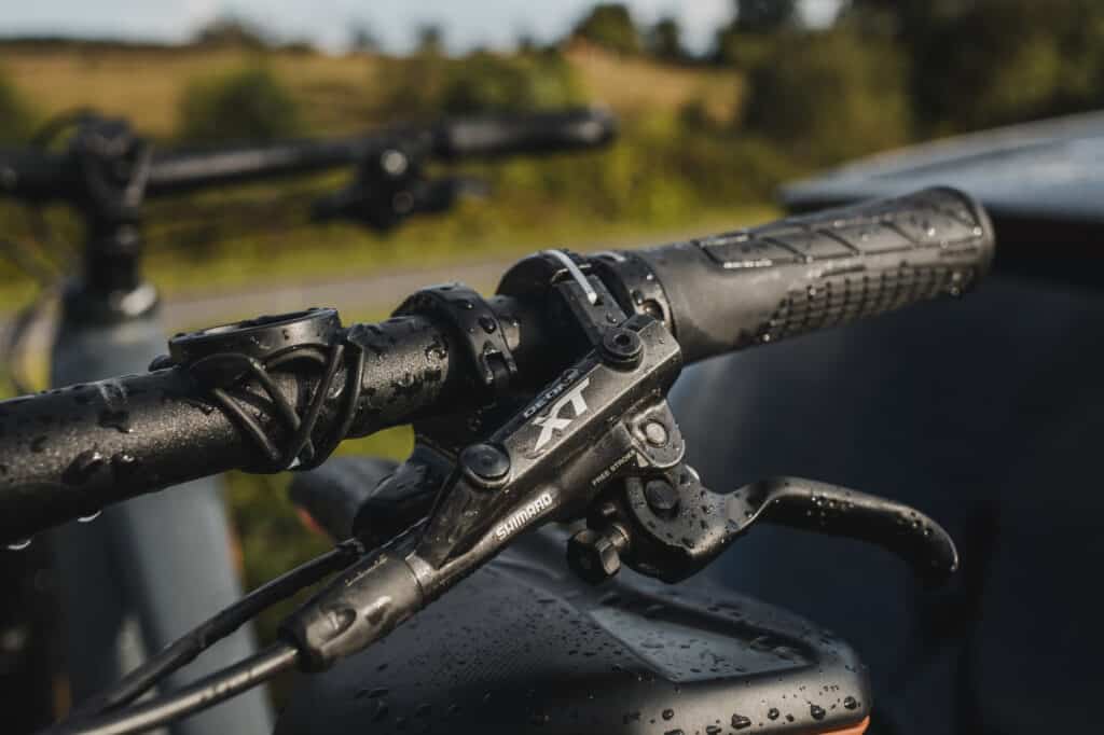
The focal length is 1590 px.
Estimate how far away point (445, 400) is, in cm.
38.7
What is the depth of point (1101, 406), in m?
0.506
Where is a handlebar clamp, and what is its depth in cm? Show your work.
Position in the image: (469, 331)
Edges: (429, 288), (512, 378)
Size in pixels = √((512 - 429)² + (378 - 288)²) = 122 px
Actual size ≈ 3.0 cm
Depth = focal length · actual size / size in pixels = 1590 · 3.0 / 122 = 39.1 cm
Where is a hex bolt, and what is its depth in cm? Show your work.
Position in the image: (597, 553)
Edges: (571, 569), (628, 535)
Size in pixels = √((628 - 571)² + (569 - 535)²) = 66 px
Actual size ≈ 1.5 cm
Depth = focal length · actual size / size in pixels = 1590 · 1.5 / 66 = 36.1 cm
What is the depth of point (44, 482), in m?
0.332
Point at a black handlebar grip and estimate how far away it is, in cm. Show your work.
Position in the image: (823, 271)
Edges: (671, 304), (992, 231)
Size in pixels = √((992 - 671)² + (304 - 231)²) = 329 px
Actual size ≈ 9.2 cm
Depth = focal length · actual size / size in pixels = 1590 · 9.2 / 329 = 44.5 cm
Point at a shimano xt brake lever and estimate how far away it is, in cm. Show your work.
Position in the image: (715, 521)
Edges: (589, 524), (953, 541)
Size in pixels = √((953 - 589)² + (541 - 524)²) = 364 px
Actual size ≈ 8.8 cm
Depth = focal length · actual size / size in pixels = 1590 · 8.8 / 364 = 38.4 cm
